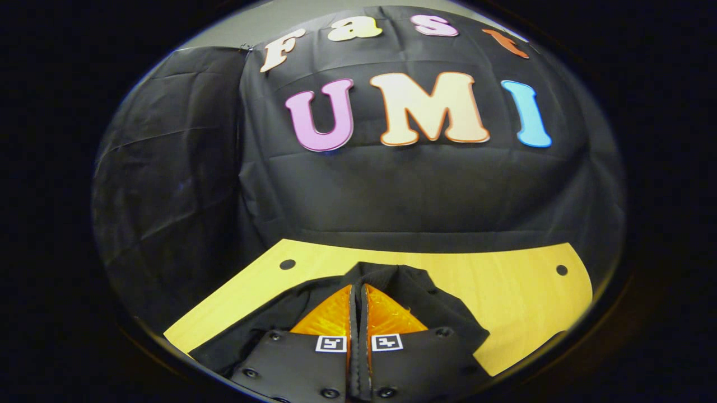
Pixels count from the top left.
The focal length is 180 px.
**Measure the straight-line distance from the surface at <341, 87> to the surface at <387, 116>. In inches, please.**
8.4 in

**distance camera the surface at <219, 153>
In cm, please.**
60.9 cm

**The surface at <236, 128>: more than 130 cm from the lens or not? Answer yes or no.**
no

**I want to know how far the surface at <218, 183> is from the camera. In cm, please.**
62.9 cm

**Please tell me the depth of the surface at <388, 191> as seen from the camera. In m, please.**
0.609 m

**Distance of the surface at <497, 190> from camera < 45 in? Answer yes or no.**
yes

